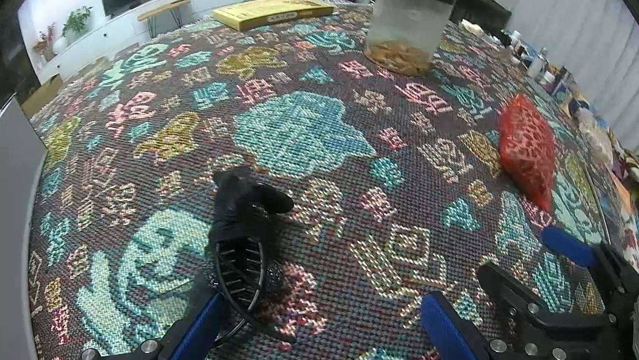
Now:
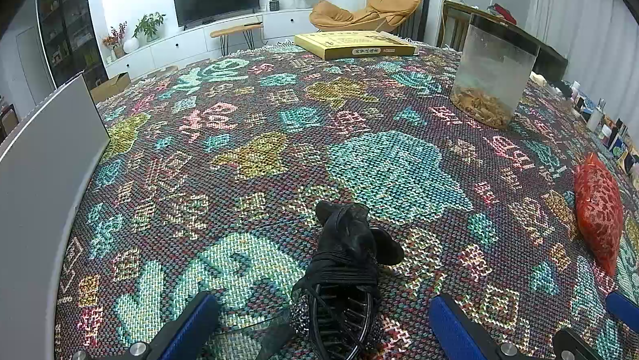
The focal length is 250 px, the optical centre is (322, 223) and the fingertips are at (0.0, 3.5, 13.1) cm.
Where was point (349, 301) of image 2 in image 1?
[248, 251]
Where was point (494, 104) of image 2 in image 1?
[411, 54]
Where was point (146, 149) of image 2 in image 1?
[79, 152]
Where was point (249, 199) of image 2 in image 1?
[167, 178]
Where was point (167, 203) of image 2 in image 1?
[102, 197]
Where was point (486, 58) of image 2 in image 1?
[400, 11]
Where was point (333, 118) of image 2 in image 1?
[240, 89]
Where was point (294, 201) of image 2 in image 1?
[204, 172]
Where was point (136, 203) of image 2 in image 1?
[77, 204]
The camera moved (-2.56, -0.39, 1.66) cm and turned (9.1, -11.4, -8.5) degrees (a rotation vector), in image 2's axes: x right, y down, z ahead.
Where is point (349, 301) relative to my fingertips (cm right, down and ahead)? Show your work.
Same point in image 1: (248, 251)
Lens distortion: small
Without the rotation = (248, 251) rotated by (-9.1, 11.4, 8.5) degrees = (292, 283)
Shift in x = 292 - 349 = -57 px
Pixels from centre = 292 - 322 = -30 px
Depth = (focal length × move right - pixels from centre × move ahead) / shift = (250 × (-2.56) - (-30) × 1.66) / (-57) = (-640 - (-49.8)) / (-57) = -590.2 / (-57) = 10.4 cm
Right of the camera = (x - centre x) × depth / focal length = (349 - 322) × 10.4 / 250 = 1.1 cm
Down from the camera = (y - centre y) × depth / focal length = (301 - 223) × 10.4 / 250 = 3.2 cm
From the fingertips = (right, down, depth) - fingertips = (1.1, 3.2, 10.4) - (0.0, 3.5, 13.1) = (1.1, -0.3, -2.7) cm
Between the fingers? maybe
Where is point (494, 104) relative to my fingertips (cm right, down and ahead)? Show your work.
Same point in image 1: (411, 54)
Lens distortion: too large to triangulate
Estimated depth ≈ 20.0 cm
Right of the camera ≈ 18.8 cm
Down from the camera ≈ -12.9 cm
From the fingertips = (right, down, depth) - fingertips = (18.8, -12.9, 20.0) - (0.0, 3.5, 13.1) = (18.8, -16.4, 6.9) cm
Between the fingers? no
